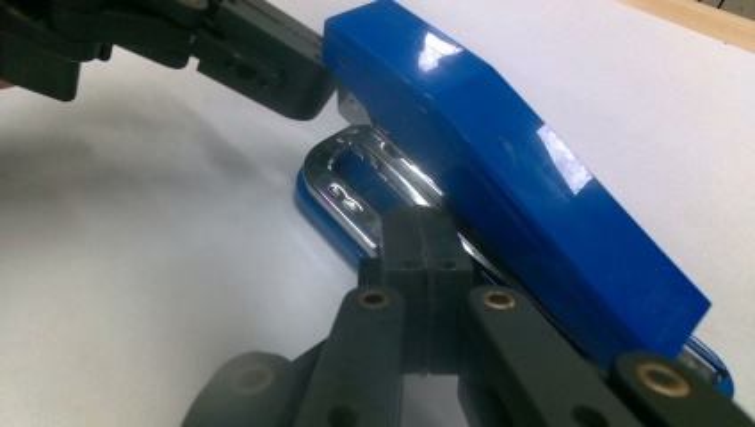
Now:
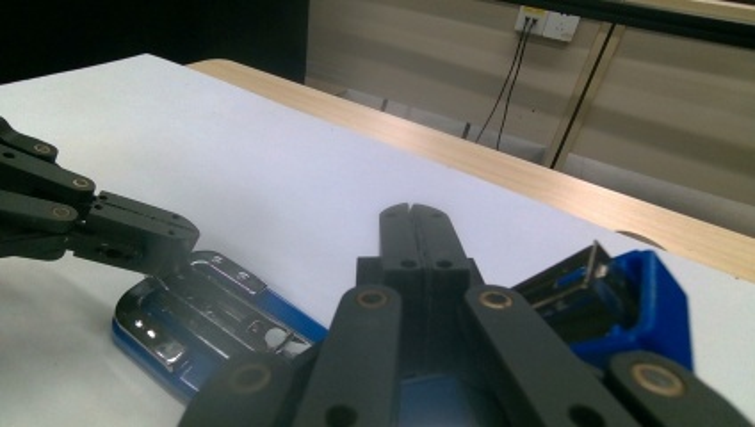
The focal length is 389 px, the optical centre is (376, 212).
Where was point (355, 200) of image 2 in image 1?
[584, 73]
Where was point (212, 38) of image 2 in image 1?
out of view
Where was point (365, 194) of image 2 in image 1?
[599, 68]
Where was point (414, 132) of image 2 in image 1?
out of view
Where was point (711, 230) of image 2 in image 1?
out of view
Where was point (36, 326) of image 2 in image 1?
[215, 174]
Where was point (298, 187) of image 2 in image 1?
[503, 49]
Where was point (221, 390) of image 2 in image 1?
on the gripper
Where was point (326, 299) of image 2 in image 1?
hidden
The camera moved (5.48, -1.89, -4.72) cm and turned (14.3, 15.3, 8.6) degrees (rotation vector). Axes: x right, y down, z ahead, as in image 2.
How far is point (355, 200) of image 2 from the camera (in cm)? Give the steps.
In image 1: (584, 73)
Lens distortion: small
With the camera's turn undone = (584, 73) rotated by (-14.3, -15.3, -8.6) degrees = (444, 165)
Parallax in x = 444 - 355 = 89 px
Pixels from centre = 444 - 376 = 68 px
Depth = (focal length * move right - pixels from centre * move ahead) / parallax = (389 * 5.48 - 68 * (-4.72)) / 89 = (2131.72 - (-320.96)) / 89 = 2452.68 / 89 = 27.6 cm
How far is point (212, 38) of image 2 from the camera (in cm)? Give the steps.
In image 1: out of view, so can't triangulate
Depth by eye ~ 90.9 cm
